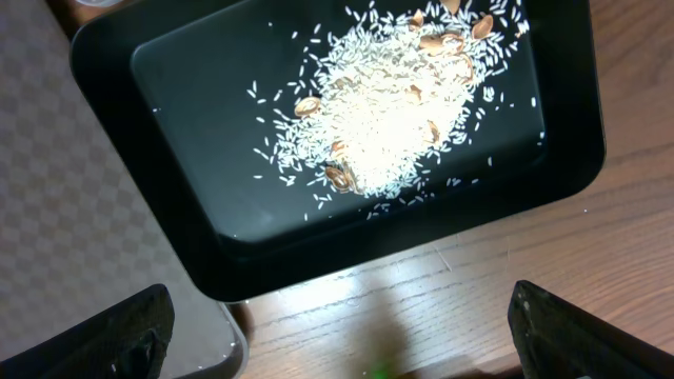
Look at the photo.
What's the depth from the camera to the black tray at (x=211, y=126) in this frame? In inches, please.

Approximately 9.2 in.

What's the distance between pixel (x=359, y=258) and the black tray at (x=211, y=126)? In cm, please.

Approximately 13.5 cm.

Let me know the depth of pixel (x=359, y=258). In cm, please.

Approximately 22.9 cm.

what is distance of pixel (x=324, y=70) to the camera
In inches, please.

Approximately 8.7 in.

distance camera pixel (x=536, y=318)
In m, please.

Approximately 0.083 m.

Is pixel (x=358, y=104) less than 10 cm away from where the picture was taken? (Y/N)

N.

